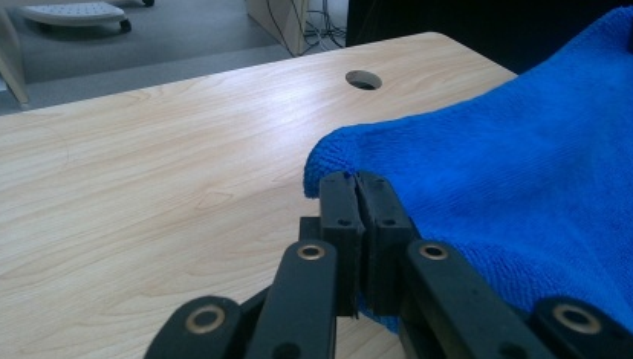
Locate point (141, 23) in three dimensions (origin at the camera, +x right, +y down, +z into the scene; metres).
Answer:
(-0.900, -0.802, 1.696)

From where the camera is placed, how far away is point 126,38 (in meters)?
1.567

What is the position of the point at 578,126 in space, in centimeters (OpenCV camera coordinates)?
(14.9, -3.1, 18.7)

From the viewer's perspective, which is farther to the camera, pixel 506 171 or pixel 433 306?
pixel 506 171

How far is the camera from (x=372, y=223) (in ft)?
0.263

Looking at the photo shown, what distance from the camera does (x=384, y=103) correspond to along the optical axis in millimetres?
407

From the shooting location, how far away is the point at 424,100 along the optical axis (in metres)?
0.425

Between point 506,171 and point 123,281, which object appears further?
point 123,281

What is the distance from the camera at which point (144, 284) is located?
8.53 inches

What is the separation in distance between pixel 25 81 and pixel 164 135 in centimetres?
138.4

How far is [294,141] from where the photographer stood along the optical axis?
0.335 meters

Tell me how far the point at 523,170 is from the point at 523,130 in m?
0.029

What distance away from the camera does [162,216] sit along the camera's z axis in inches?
10.04

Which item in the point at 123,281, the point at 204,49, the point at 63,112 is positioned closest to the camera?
the point at 123,281

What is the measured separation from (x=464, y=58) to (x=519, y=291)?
1.692 ft

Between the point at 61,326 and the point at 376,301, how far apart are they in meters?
0.207

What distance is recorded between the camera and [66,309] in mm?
200

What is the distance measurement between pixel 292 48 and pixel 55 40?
1076mm

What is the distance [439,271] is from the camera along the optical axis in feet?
0.213

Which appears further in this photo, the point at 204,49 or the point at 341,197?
the point at 204,49

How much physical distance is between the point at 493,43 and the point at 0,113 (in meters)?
1.723

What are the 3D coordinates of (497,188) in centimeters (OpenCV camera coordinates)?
(8.8, 0.4, 16.1)

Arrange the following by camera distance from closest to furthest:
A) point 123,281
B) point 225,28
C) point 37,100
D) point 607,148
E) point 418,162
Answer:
point 418,162
point 607,148
point 123,281
point 37,100
point 225,28
